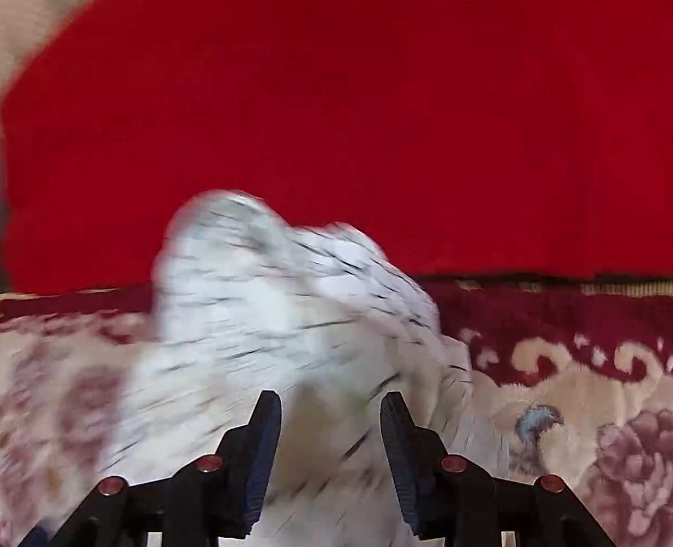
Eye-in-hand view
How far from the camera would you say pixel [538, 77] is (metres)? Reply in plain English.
The distance from the camera to pixel [538, 77] is 0.265 m.
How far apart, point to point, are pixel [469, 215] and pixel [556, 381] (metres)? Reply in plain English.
The distance from pixel [469, 215] to pixel [556, 381] is 0.185 m.
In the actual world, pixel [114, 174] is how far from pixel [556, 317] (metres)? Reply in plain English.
The straight-line distance between pixel [114, 174] and pixel [556, 317] is 0.590 m.
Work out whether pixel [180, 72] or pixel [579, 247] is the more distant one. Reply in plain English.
Between pixel [180, 72] and pixel [579, 247], the more distant from the lens is pixel [180, 72].
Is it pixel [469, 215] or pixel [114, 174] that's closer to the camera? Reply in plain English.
Between pixel [114, 174] and pixel [469, 215], the nearer to the camera turns out to be pixel [469, 215].
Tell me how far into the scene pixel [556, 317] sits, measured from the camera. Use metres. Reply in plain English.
Relative to the camera, pixel [556, 317] sits at a depth of 0.257 m.
